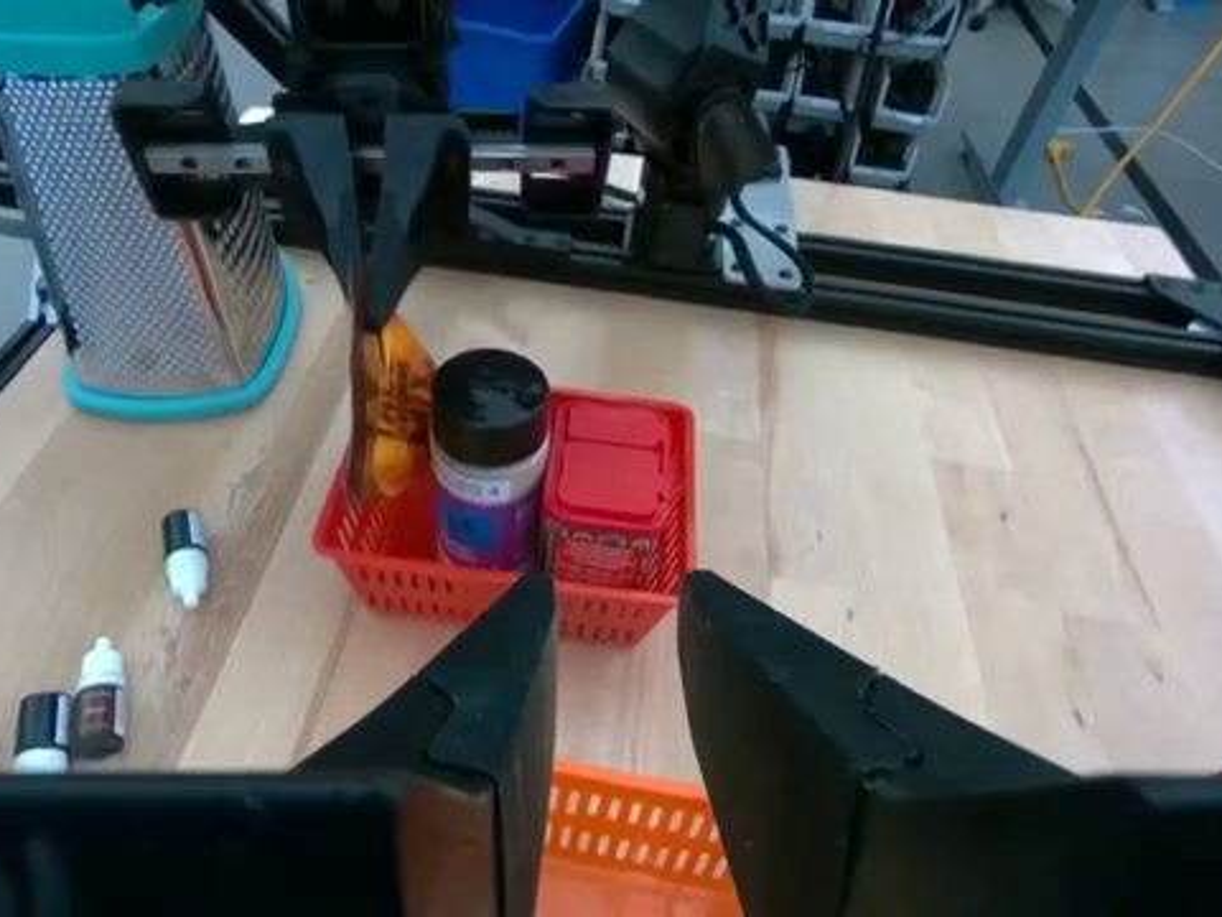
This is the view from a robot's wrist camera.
Discarding the one that sits lower in the picture, which of the brown packet at 390,365 or the white cap at 103,661 is kept? Answer: the brown packet
If the white cap at 103,661 were nudged slightly rightward in the image, would it get farther sideways from the brown packet at 390,365? Answer: no
A lid slides in horizontally and hides the brown packet at 390,365 only after hiding the white cap at 103,661. From which side of the image does it enter: left or right? Answer: left
